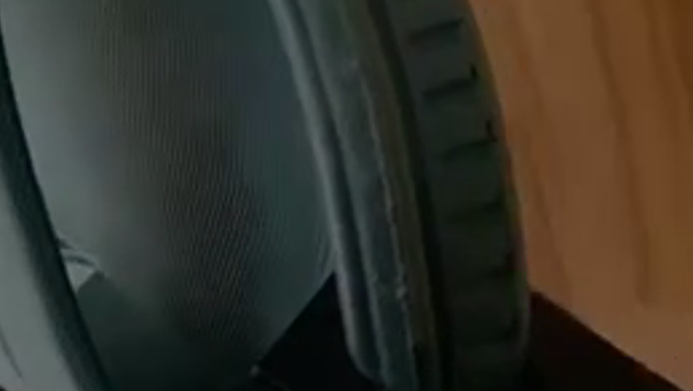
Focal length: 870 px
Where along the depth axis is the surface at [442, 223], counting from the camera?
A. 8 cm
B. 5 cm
A
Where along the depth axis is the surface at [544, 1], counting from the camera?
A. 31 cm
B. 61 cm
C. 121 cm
A
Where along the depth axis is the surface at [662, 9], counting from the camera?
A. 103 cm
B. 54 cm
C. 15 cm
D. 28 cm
D
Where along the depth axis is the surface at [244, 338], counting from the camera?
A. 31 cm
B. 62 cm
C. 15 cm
C
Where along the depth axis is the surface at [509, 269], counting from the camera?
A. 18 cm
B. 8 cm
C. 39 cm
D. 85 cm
B
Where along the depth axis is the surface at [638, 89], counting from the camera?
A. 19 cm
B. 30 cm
B
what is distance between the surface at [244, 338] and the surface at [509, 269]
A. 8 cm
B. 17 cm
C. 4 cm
A
